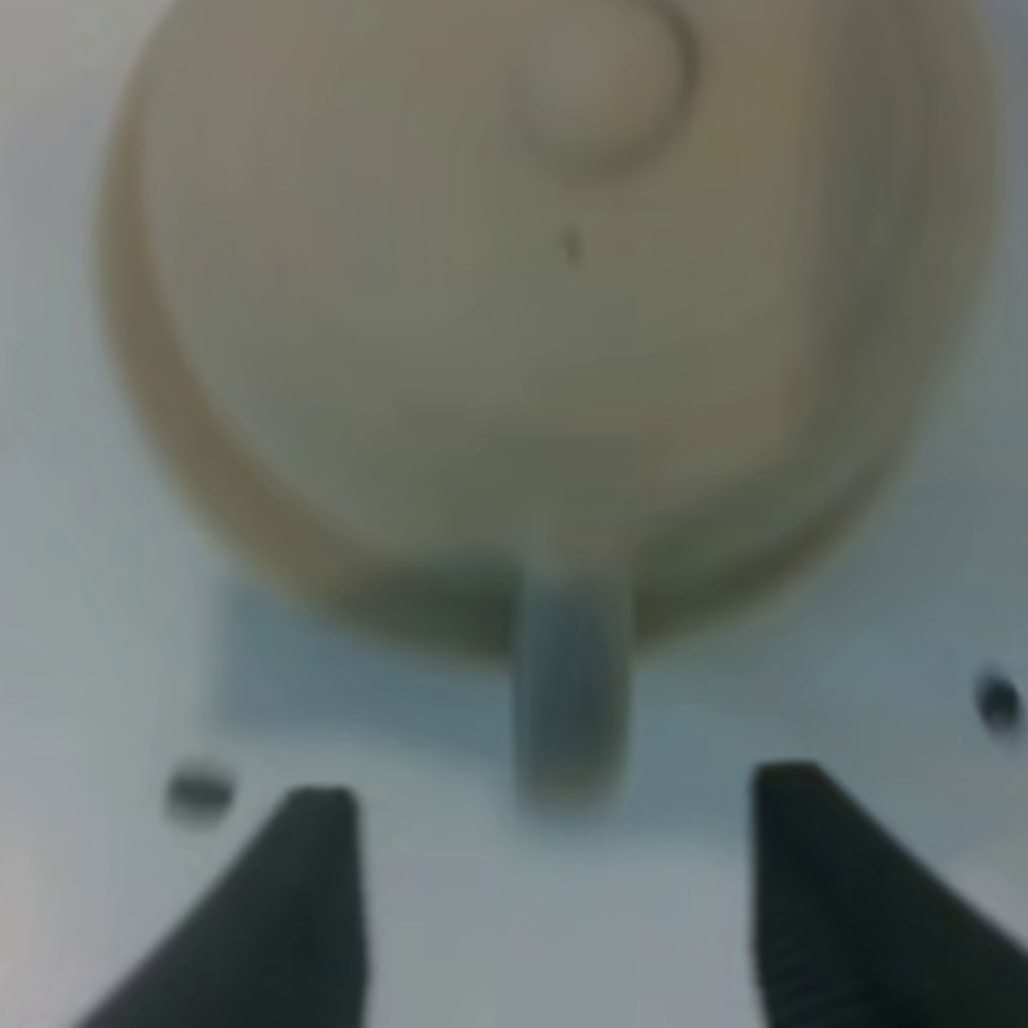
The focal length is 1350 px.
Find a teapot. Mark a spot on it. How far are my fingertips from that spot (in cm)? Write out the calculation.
Where the fingertips would meet: at (528, 834), depth ≈ 12.0 cm
Teapot: at (554, 295), depth ≈ 19.7 cm
Forward = object depth - fingertip depth = 19.7 - 12.0 = 7.7 cm
Right of the fingertips ≈ 0.5 cm
Down from the fingertips ≈ -5.9 cm
Distance = √(forward² + right² + down²) = √(7.7² + 0.5² + (-5.9)²) = 9.7 cm
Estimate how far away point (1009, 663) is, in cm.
20.1
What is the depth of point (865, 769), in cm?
20.0
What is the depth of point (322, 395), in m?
0.19
